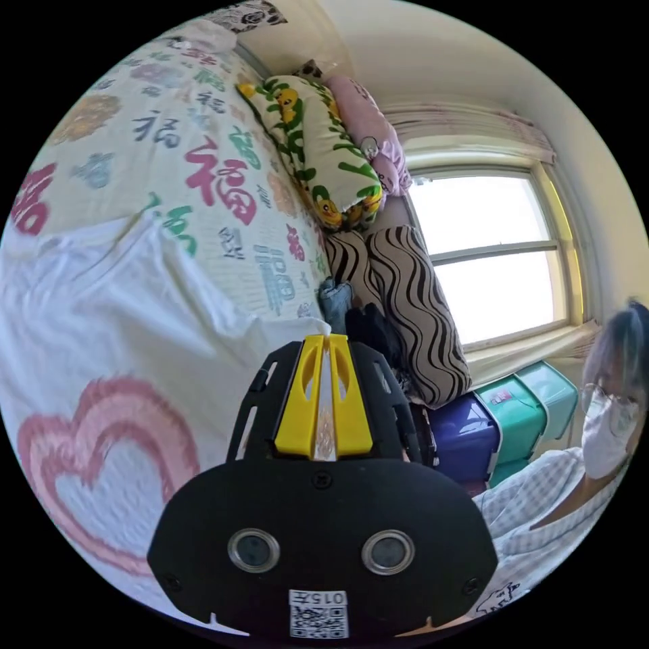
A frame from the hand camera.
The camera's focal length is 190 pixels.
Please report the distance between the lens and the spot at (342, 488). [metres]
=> 0.043
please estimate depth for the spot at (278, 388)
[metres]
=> 0.083
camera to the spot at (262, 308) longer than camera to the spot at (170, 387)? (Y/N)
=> Y
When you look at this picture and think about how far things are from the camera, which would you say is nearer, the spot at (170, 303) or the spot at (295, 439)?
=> spot at (295, 439)
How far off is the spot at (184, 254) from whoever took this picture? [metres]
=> 0.212
